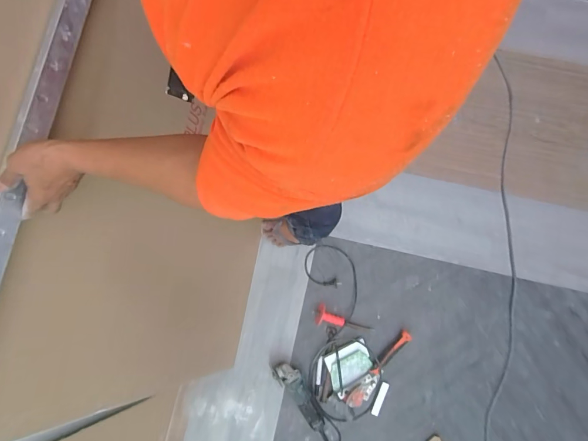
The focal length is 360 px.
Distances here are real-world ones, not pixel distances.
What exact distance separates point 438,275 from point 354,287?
325 mm

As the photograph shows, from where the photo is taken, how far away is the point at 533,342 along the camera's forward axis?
4.347 feet

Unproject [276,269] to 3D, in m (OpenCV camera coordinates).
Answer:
(-0.065, 0.185, 1.357)

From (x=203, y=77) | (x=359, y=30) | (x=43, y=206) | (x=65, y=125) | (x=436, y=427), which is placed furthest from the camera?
(x=436, y=427)

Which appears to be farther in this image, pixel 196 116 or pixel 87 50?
pixel 196 116

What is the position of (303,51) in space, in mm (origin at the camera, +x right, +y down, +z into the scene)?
(4, -71, 152)

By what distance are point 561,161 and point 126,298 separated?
174.0 cm

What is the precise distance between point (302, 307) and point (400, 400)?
0.464 m

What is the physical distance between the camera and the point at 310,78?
15.5cm

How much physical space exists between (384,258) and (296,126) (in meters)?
1.244

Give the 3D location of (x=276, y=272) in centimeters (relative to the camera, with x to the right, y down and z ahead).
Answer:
(-6.5, 19.8, 135.5)

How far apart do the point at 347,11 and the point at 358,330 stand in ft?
4.182

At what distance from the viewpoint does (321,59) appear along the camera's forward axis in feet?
0.489

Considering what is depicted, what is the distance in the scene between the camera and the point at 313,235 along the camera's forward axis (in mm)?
1106

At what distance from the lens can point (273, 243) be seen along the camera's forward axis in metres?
1.353

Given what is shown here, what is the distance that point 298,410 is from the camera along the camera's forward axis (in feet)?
4.122

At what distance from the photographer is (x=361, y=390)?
1.253 meters

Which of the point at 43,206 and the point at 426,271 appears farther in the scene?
the point at 426,271

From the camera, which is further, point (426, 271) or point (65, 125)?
point (426, 271)

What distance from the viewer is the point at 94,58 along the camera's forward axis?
2.113 feet

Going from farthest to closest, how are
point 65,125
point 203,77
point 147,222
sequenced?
point 147,222, point 65,125, point 203,77

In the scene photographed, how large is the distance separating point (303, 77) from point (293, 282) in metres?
1.226

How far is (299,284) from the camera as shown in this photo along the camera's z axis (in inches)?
53.04
